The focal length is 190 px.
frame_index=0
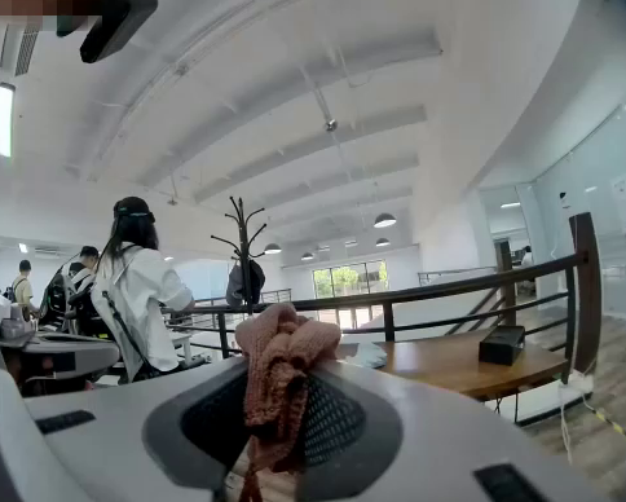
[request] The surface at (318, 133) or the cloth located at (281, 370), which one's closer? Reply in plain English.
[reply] Of the cloth located at (281, 370) and the surface at (318, 133), the camera is closer to the cloth located at (281, 370).
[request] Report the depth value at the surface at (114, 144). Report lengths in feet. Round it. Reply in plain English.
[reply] The surface at (114, 144) is at a depth of 6 ft.
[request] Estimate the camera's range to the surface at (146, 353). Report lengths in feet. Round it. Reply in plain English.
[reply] Looking through the camera, the surface at (146, 353) is about 2 ft away.
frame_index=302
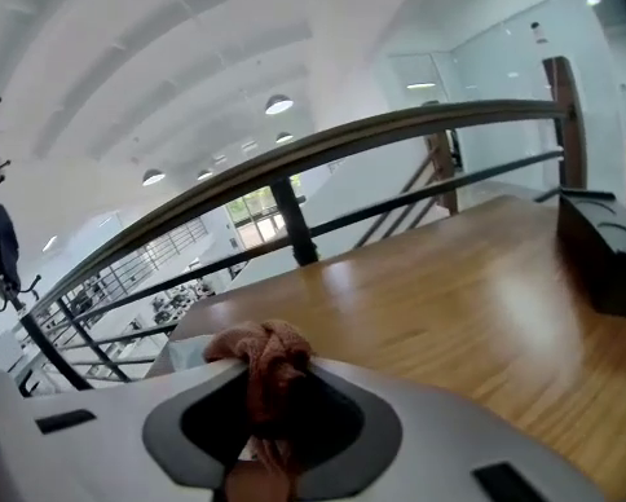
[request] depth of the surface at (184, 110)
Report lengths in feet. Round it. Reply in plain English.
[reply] From the viewpoint of this photo, the surface at (184, 110) is 11 ft away.
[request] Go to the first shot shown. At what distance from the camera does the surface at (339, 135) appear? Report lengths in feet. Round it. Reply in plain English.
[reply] The distance from the camera to the surface at (339, 135) is 12 ft.
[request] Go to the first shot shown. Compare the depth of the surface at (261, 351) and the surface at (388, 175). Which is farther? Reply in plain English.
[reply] Comparing the surface at (388, 175) and the surface at (261, 351), the more distant object is the surface at (388, 175).
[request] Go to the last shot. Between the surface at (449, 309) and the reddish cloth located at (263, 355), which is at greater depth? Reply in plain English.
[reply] Of the surface at (449, 309) and the reddish cloth located at (263, 355), the more distant from the viewpoint is the surface at (449, 309).
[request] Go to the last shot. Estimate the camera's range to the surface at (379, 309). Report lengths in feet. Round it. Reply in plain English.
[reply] The distance from the camera to the surface at (379, 309) is 1 ft.
